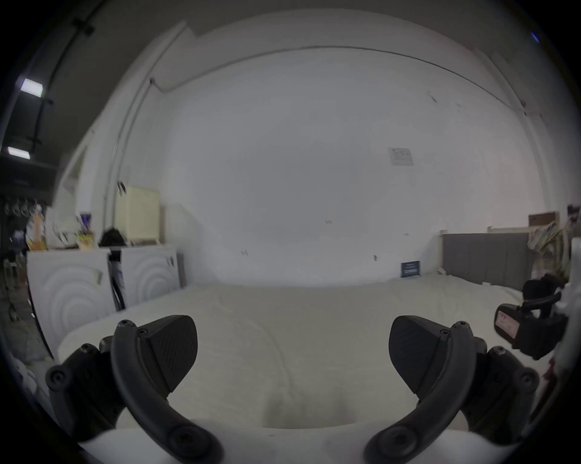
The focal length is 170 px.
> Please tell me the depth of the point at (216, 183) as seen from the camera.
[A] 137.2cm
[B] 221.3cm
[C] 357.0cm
A
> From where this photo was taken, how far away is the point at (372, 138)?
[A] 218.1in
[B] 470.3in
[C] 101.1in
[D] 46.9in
D
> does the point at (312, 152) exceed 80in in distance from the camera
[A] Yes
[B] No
B
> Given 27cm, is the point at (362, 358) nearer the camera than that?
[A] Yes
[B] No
B
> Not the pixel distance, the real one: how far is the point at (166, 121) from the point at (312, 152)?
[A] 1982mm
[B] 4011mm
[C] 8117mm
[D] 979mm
A
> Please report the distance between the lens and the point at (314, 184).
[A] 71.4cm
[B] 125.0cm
B
